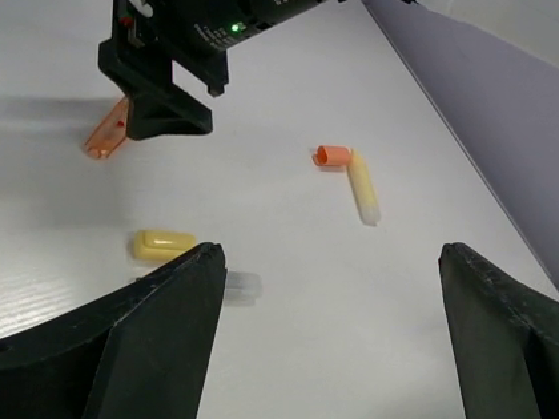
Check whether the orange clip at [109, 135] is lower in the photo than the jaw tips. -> No.
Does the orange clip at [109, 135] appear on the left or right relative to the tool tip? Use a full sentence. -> Measured against the claw, the orange clip at [109, 135] lies left.
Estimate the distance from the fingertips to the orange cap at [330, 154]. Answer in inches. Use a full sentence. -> Distance from the claw tips to the orange cap at [330, 154] is estimated at 17.5 inches.
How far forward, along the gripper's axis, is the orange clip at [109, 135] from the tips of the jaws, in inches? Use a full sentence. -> The orange clip at [109, 135] lies ahead of the gripper tips, along the gripper axis, by 9.1 inches.
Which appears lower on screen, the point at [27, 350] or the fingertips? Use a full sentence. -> In the photo, the point at [27, 350] appears lower than the fingertips.
